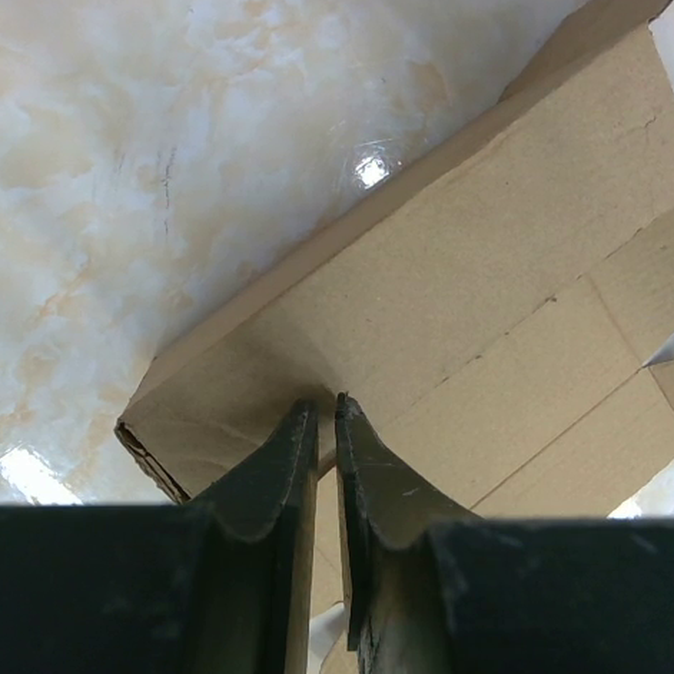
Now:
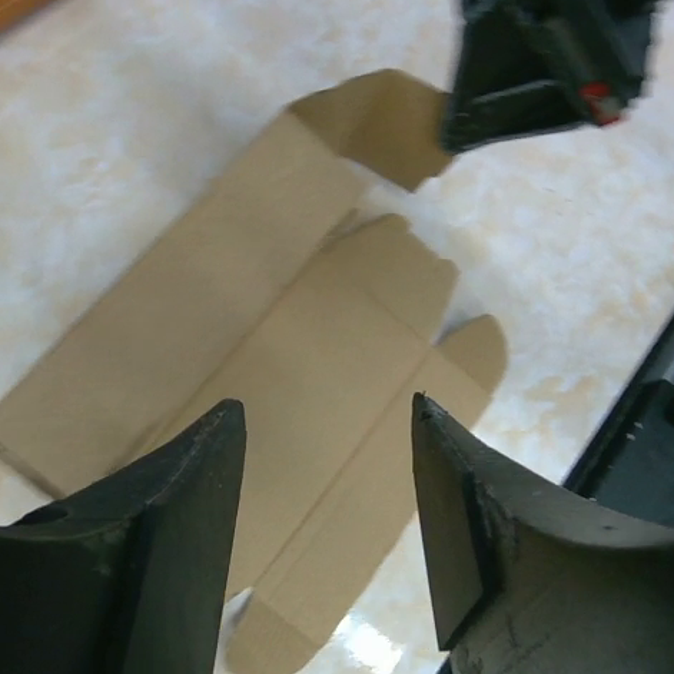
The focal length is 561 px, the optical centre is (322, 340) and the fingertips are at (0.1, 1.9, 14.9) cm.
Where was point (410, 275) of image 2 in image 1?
[656, 278]
